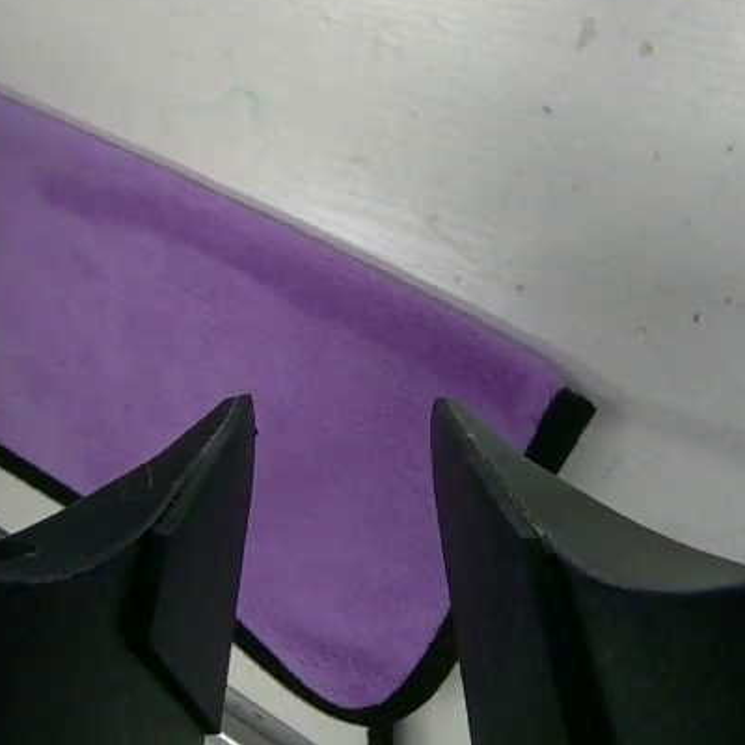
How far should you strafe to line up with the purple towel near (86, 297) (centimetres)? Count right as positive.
-10.0
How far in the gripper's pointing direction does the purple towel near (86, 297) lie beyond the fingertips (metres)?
0.108
